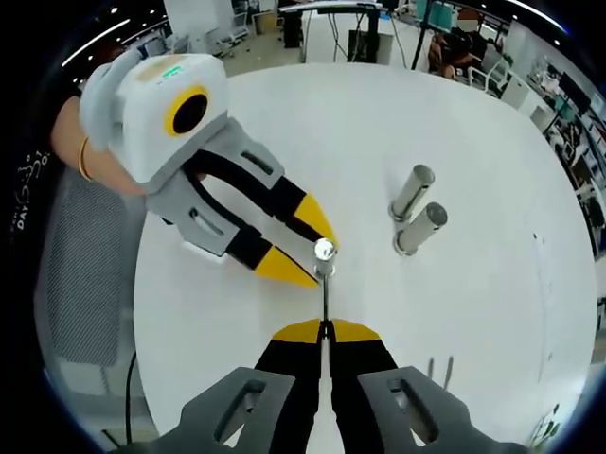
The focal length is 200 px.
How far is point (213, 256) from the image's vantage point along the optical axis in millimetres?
185

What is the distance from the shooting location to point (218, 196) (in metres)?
0.21

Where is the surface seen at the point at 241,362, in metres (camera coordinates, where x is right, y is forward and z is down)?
(-0.067, 0.145, 0.119)

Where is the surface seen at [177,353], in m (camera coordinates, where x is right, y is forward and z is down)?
(-0.145, 0.144, 0.128)

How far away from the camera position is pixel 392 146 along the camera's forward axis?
9.22 inches

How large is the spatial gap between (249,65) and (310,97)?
293.9 centimetres

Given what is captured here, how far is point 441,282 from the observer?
0.545 feet

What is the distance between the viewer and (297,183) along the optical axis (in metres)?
0.21

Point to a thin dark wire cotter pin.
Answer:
[325,295]

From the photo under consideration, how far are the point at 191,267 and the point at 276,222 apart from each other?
0.10 m

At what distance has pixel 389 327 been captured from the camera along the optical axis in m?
0.15

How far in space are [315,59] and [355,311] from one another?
2030mm

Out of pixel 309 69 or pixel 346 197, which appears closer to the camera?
pixel 346 197

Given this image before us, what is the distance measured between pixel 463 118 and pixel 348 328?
43.4 centimetres

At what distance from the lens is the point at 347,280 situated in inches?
6.79

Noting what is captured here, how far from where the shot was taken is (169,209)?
0.10 metres

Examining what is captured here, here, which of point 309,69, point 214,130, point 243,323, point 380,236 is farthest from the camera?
point 309,69

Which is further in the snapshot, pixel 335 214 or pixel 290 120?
pixel 290 120
